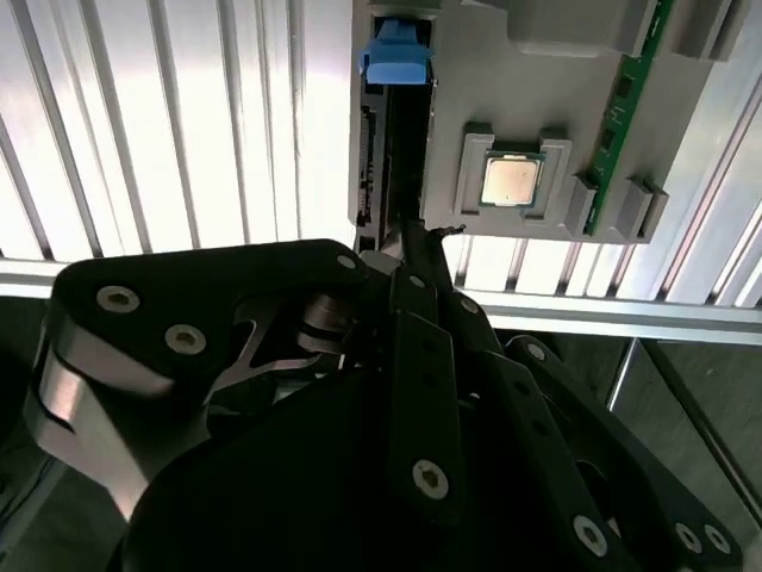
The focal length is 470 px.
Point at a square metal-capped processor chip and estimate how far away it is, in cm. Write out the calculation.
Location: (514, 179)
Edges: (506, 206), (515, 155)
Size in pixels = √((515 - 506)² + (206 - 155)²) = 52 px
Actual size ≈ 3.2 cm
Depth = focal length · actual size / size in pixels = 470 · 3.2 / 52 = 28.9 cm
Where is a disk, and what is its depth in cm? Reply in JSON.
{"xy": [385, 144], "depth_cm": 15.0}
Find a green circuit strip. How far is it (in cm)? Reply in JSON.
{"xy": [630, 106], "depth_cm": 25.7}
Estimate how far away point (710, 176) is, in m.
0.307
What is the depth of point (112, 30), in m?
0.271
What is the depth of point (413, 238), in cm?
15.0
